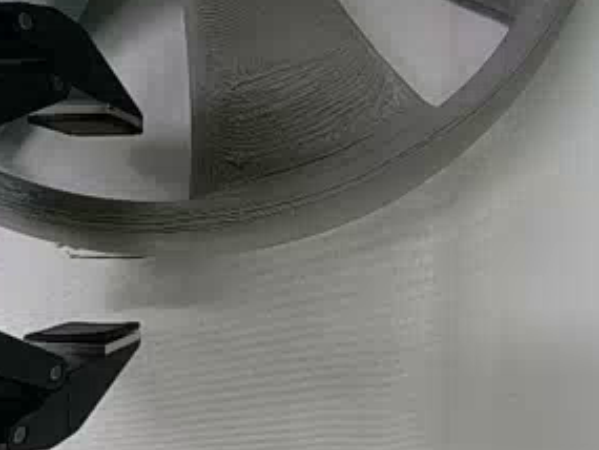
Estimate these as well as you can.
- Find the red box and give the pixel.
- not found
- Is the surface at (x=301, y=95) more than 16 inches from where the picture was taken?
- no
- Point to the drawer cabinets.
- not in this picture
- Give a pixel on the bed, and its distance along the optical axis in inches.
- bed not visible
